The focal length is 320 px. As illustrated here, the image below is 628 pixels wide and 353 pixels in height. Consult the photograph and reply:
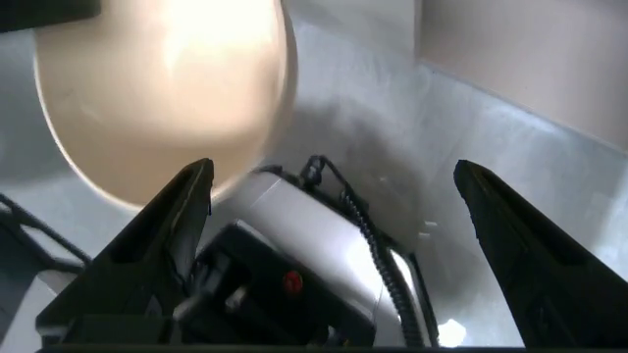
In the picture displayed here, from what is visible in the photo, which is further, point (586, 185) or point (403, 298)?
point (586, 185)

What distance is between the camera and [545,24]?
1.399ft

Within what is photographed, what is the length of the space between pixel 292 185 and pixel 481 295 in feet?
1.398

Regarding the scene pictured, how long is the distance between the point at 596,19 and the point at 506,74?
0.116 meters

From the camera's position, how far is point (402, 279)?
37.5 centimetres

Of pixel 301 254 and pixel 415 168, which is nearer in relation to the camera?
pixel 301 254

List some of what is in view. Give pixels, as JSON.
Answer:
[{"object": "bowl", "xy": [168, 88]}]

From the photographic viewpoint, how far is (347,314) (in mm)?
433

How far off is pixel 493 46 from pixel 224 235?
0.472 m

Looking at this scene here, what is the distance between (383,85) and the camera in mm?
631

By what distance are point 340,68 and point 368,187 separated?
249 millimetres

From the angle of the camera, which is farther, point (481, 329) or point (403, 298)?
point (481, 329)

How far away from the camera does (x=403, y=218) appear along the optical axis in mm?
632

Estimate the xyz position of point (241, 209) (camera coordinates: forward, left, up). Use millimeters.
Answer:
(469, 102, -50)

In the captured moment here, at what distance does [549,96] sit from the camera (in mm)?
427

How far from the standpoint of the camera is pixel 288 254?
17.80 inches

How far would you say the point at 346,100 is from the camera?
2.148 feet

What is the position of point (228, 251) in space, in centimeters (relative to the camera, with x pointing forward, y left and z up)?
(49.7, 12.9, -11.8)
